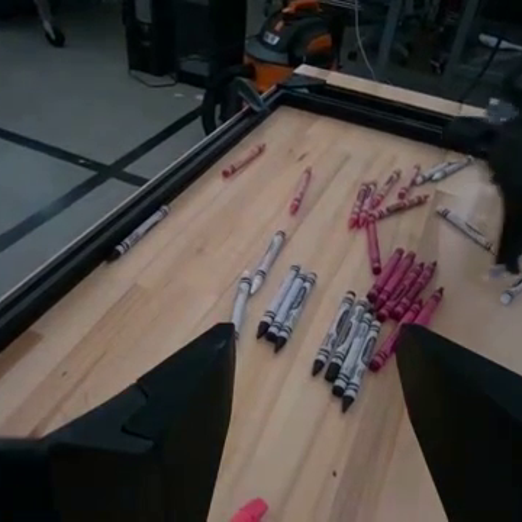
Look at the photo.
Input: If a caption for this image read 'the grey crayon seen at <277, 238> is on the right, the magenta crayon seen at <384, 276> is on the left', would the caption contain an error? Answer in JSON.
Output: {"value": "yes"}
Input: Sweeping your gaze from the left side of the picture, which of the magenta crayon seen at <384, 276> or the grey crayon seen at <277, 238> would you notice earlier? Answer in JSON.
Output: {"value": "the grey crayon"}
